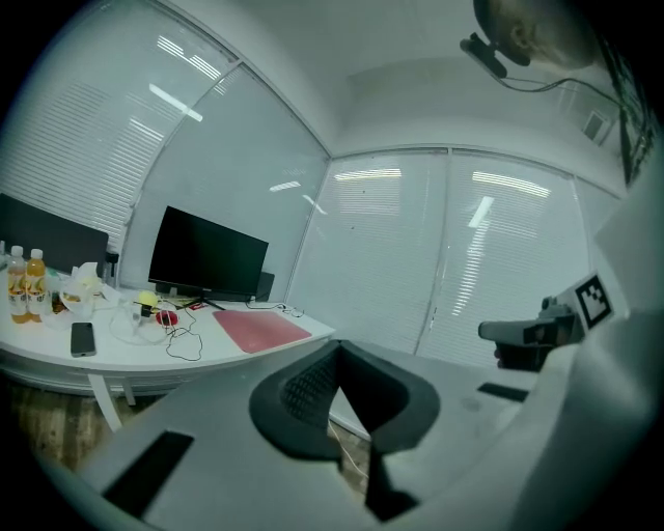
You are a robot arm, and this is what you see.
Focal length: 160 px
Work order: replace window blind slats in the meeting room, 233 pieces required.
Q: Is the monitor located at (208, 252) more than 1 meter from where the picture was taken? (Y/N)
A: N
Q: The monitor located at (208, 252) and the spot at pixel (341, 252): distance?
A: 0.922 meters
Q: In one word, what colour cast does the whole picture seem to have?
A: Greenish
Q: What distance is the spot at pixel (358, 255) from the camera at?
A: 1.189 meters
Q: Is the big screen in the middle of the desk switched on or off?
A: The screen looks switched off, as it is dark.
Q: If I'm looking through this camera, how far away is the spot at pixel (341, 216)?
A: 1.339 meters
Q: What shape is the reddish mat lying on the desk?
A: Flat and roughly rectangular
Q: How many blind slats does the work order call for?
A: The work order calls for 233 pieces.
